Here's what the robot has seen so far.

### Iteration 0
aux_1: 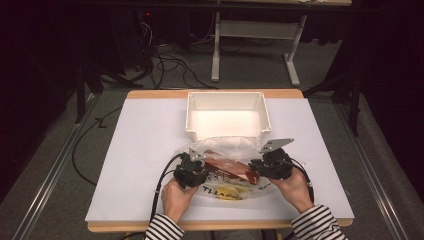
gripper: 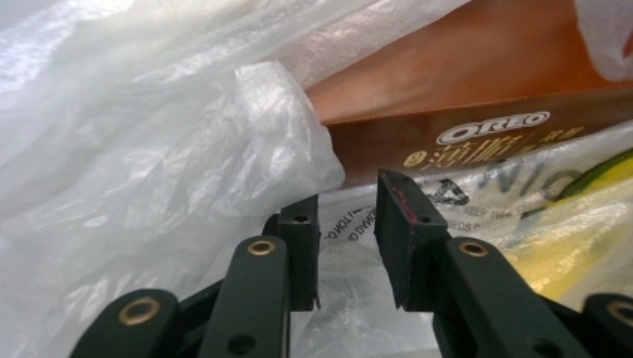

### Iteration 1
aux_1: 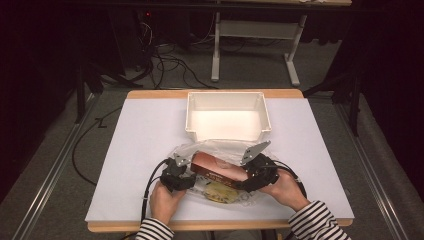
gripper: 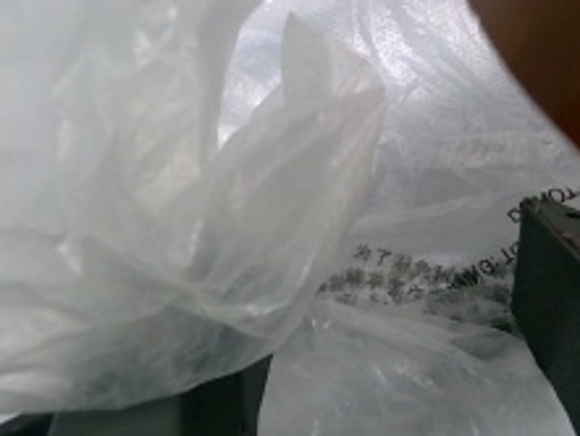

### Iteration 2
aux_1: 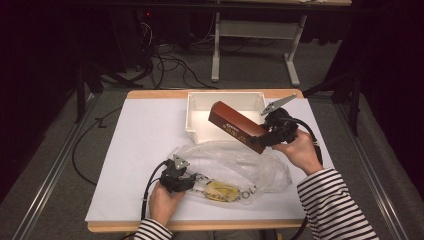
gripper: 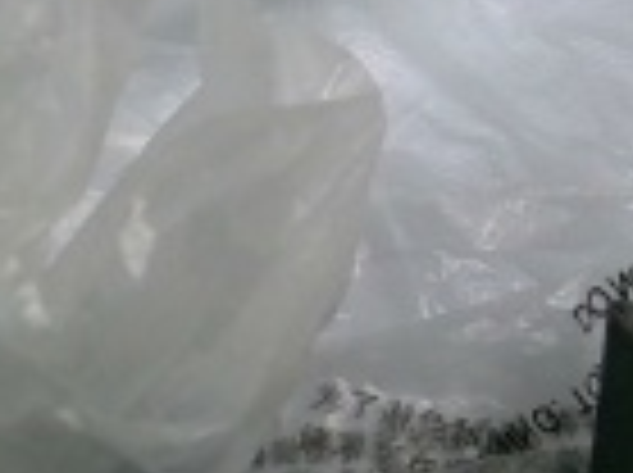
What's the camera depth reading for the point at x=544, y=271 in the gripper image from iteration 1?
Around 3.5 inches

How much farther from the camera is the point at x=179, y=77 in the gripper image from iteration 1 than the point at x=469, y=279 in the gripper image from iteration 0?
2.3 inches

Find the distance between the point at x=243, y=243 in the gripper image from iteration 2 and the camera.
Around 4.1 inches

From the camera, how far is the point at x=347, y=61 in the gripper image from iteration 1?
Around 4.4 inches

